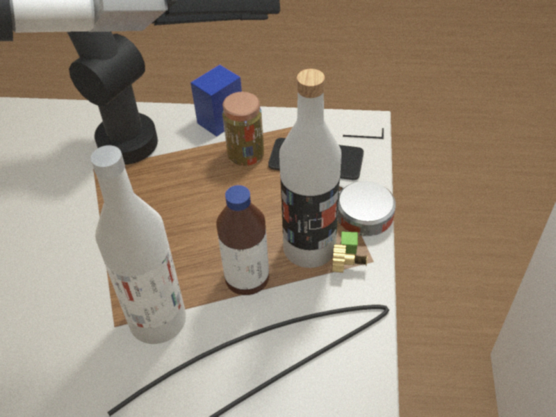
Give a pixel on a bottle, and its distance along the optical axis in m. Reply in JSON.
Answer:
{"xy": [136, 254], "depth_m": 0.710}

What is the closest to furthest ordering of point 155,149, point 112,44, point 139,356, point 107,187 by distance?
point 107,187
point 139,356
point 112,44
point 155,149

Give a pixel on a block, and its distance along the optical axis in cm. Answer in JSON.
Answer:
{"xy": [349, 242], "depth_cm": 92.0}

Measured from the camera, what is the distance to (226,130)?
3.321 feet

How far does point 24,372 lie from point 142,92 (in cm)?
181.3

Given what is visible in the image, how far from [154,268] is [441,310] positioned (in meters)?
1.257

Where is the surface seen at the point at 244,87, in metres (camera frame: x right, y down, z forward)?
(-0.129, -0.463, 2.508)

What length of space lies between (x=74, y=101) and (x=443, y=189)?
131.5 cm

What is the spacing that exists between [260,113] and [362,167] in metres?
0.186

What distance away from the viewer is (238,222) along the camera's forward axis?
0.796 metres

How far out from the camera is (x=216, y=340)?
0.850 metres

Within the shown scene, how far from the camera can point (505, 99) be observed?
241.2 centimetres

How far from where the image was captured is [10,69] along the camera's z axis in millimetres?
2628

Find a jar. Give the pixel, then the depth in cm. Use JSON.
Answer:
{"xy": [243, 128], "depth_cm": 99.2}

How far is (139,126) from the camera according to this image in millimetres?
1058

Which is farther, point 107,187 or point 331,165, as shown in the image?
point 331,165

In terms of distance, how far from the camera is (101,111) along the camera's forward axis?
1016 millimetres

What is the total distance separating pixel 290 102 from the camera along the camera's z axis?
8.005 feet

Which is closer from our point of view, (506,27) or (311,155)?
(311,155)

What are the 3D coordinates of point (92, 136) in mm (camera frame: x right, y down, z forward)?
(-315, -122, 1117)
